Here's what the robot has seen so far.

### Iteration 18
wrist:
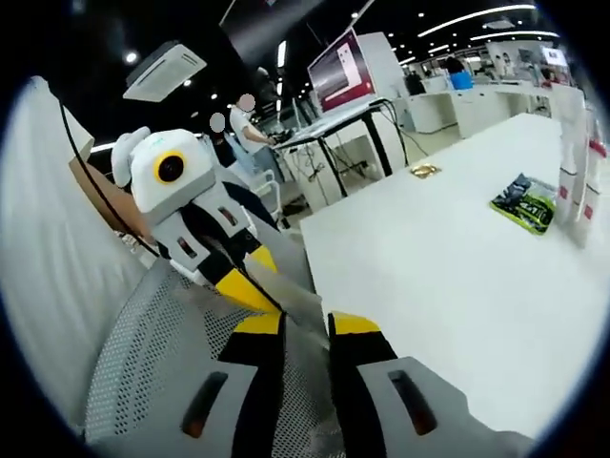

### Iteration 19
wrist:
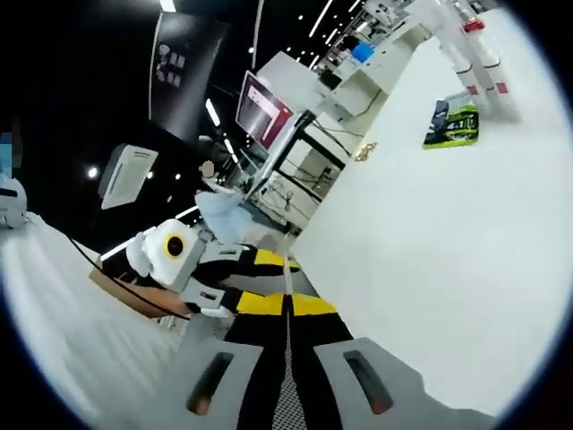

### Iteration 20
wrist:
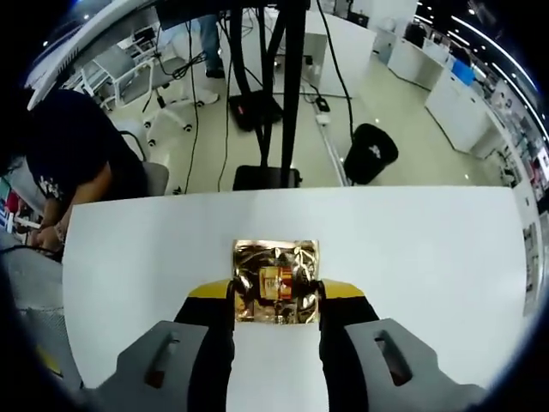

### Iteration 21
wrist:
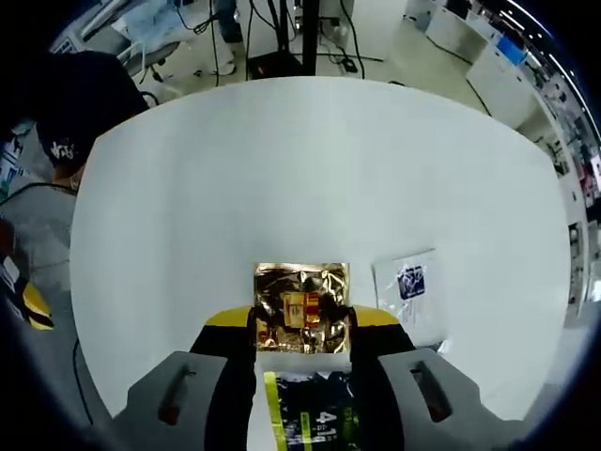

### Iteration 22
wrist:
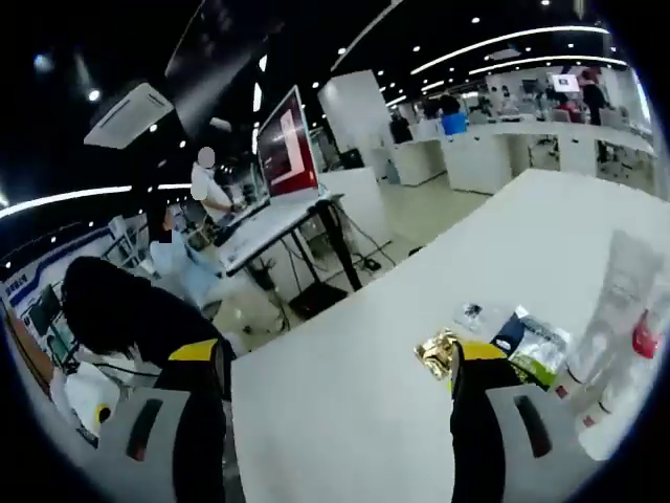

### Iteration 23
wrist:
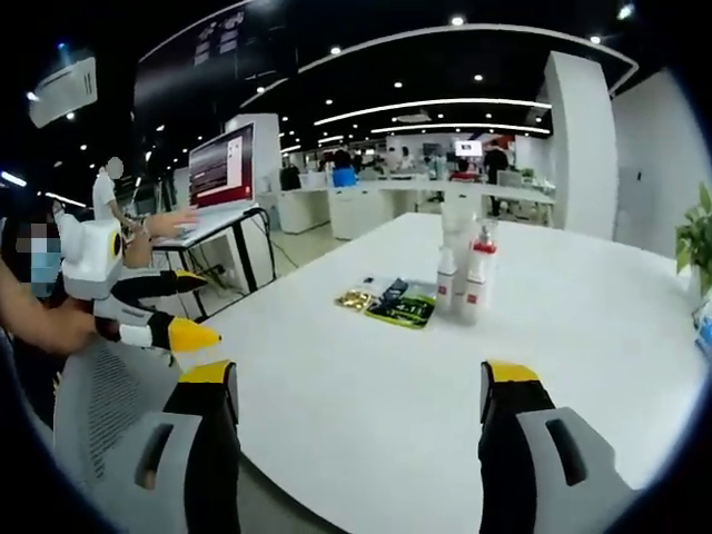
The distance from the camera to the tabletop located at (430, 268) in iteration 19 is 0.153 m.
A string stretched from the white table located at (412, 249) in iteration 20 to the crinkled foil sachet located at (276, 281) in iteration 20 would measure 0.140 m.
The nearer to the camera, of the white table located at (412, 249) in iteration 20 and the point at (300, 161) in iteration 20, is the white table located at (412, 249) in iteration 20.
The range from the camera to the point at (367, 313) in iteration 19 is 0.188 m.
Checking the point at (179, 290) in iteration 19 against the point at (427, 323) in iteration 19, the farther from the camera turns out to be the point at (179, 290) in iteration 19.
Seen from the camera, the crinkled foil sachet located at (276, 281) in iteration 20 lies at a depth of 0.117 m.
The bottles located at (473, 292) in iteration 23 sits 0.335 m from the camera.
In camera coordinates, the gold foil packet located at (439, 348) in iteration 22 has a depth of 0.260 m.
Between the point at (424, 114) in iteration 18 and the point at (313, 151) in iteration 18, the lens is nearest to the point at (313, 151) in iteration 18.
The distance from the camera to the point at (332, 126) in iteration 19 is 1.896 m.
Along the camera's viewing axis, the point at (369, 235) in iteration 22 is 2.056 m out.
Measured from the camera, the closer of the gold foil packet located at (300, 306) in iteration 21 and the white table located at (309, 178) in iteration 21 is the gold foil packet.
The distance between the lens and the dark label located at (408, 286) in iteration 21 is 0.136 m.
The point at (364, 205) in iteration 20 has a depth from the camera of 0.159 m.
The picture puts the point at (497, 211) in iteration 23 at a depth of 3.627 m.
